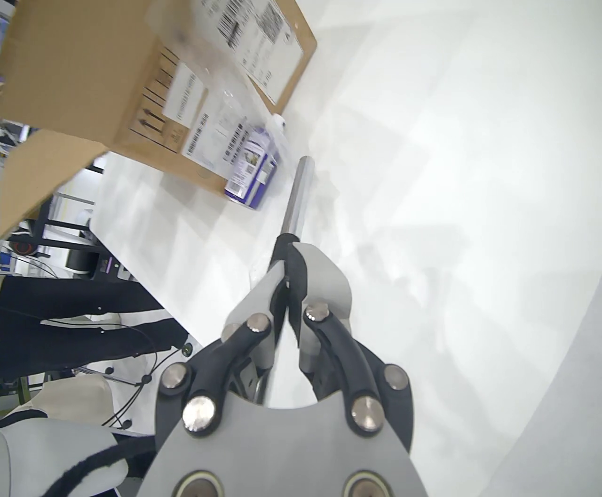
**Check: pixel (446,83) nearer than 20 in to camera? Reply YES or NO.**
YES.

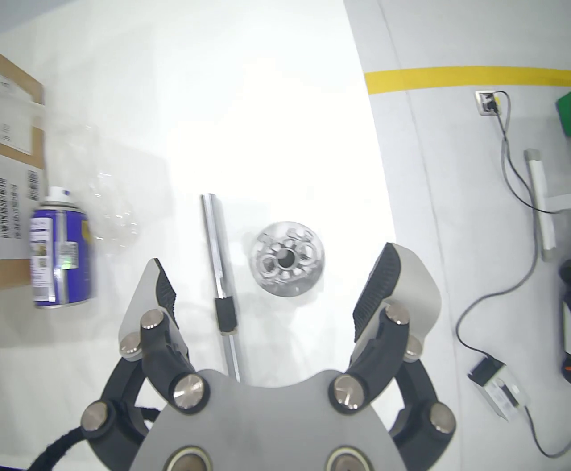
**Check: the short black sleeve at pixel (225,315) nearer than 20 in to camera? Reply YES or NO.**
YES.

